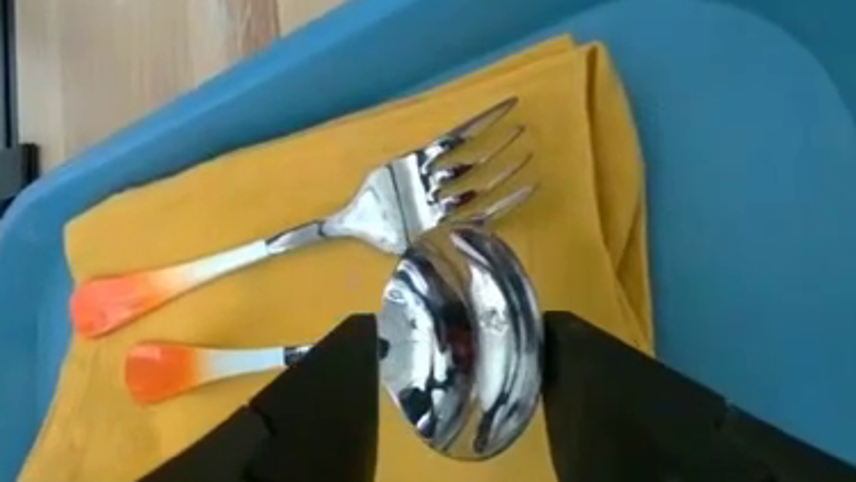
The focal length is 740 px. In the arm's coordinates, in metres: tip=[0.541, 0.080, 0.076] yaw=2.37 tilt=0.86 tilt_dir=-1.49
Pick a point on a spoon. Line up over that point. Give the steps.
Spoon: at (459, 320)
Spot straight below the gripper: (456, 340)
Offset right in the image ≈ 0.001 m
Offset up in the image ≈ 0.003 m
Image right, in the arm's axes = (cos(yaw), sin(yaw)) = (cos(2.37), sin(2.37)) = (-0.717, 0.697)
Image up, in the arm's axes = (-sin(yaw), cos(yaw)) = (-0.697, -0.717)
Move = offset right * image right + offset up * image up = 0.001 * (-0.717, 0.697) + 0.003 * (-0.697, -0.717) = (-0.003, -0.001) m
Goal = tip + move = (0.541, 0.080) + (-0.003, -0.001) = (0.538, 0.079) m
Distance to move = sqrt((-0.003)^2 + (-0.001)^2) = 0.003 m
Lined up to begin with (within 0.02 m)? 0.003 < 0.02, so yes
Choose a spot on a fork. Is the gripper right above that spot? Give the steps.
Fork: at (414, 195)
Spot straight below the gripper: (456, 340)
Offset right in the image ≈ -0.050 m
Offset up in the image ≈ 0.035 m
Image right, in the arm's axes = (cos(yaw), sin(yaw)) = (cos(2.37), sin(2.37)) = (-0.717, 0.697)
Image up, in the arm's axes = (-sin(yaw), cos(yaw)) = (-0.697, -0.717)
Move = offset right * image right + offset up * image up = -0.050 * (-0.717, 0.697) + 0.035 * (-0.697, -0.717) = (0.011, -0.060) m
Goal = tip + move = (0.541, 0.080) + (0.011, -0.060) = (0.552, 0.020) m
Distance to move = sqrt(0.011^2 + (-0.060)^2) = 0.061 m
Lined up (within 0.02 m)? 0.061 >= 0.02, so no
